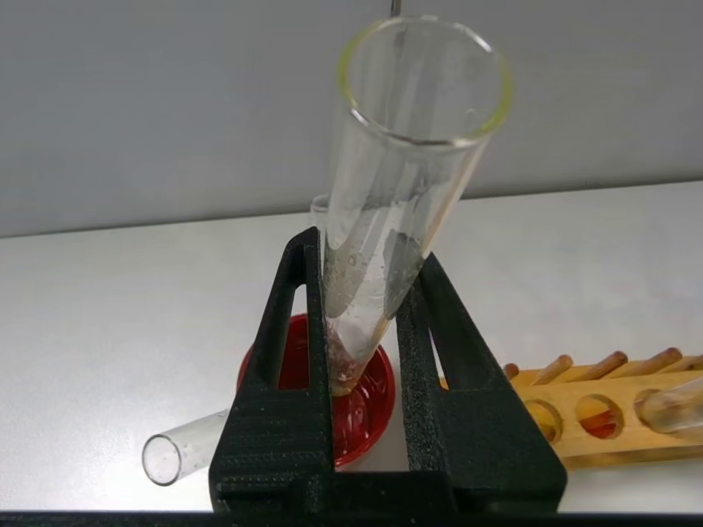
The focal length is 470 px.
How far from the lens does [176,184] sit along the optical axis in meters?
0.369

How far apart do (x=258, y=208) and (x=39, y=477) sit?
25.6 centimetres

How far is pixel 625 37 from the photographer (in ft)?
1.007

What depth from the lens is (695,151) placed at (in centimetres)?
40.7

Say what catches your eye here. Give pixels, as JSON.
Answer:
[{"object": "thin clear glass test tube", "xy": [395, 184]}]

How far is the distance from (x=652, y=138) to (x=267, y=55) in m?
0.308

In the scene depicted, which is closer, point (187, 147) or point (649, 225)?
point (187, 147)

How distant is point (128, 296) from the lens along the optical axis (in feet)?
1.219

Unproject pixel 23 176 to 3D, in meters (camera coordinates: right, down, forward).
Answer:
(-0.252, -0.067, 0.341)

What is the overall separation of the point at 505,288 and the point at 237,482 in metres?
0.338

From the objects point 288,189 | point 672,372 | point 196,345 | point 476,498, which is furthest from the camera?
point 288,189

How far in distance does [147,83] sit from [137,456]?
0.248 m

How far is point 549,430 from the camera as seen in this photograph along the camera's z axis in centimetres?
24.4

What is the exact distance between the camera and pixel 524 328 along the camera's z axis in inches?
14.18

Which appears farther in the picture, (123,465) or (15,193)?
(15,193)

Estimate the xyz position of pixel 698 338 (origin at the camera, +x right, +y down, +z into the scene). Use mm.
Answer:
(248, 54, 358)

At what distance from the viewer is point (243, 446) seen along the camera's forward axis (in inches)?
2.86

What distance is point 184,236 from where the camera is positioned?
401 mm
